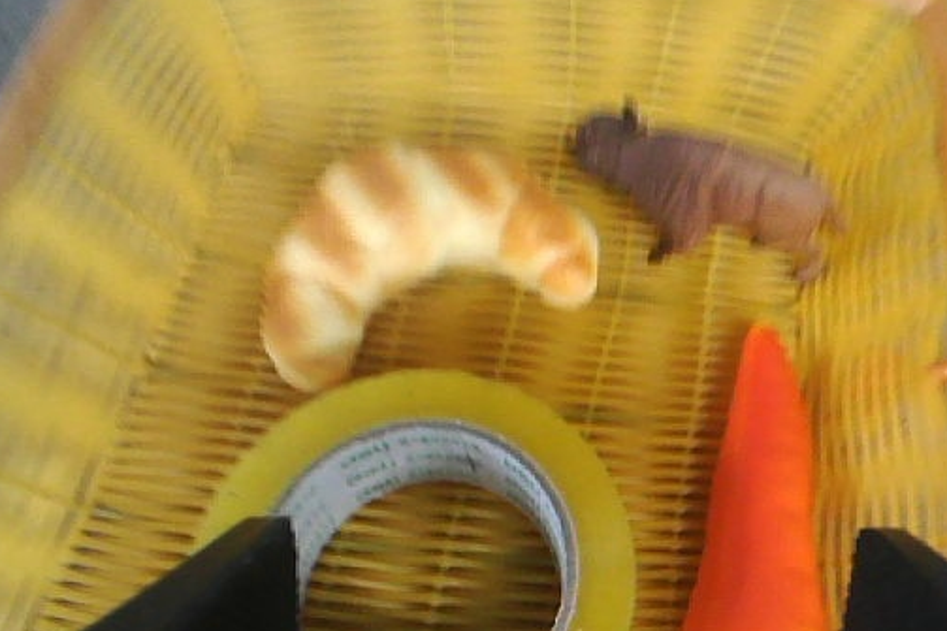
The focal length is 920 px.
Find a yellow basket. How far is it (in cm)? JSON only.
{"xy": [198, 70], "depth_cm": 32.4}
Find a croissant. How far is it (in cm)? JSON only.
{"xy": [396, 215], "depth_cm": 29.2}
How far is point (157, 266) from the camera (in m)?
0.308
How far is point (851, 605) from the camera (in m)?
0.113
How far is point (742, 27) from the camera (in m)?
0.328
